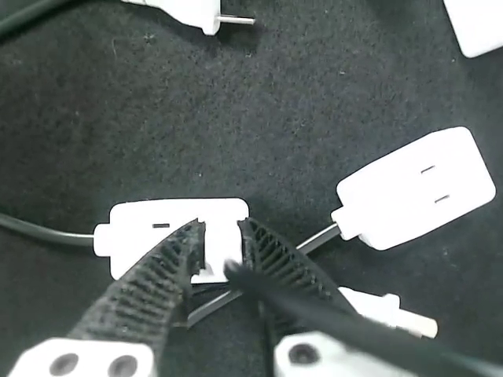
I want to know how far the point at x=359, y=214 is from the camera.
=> Roughly 127 millimetres.
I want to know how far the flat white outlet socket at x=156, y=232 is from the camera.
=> Roughly 132 millimetres.
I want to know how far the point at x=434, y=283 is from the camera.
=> Roughly 147 millimetres.
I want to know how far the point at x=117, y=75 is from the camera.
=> Roughly 137 millimetres.
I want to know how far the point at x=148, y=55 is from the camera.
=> Roughly 138 millimetres.
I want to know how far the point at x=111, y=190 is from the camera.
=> Roughly 139 millimetres.
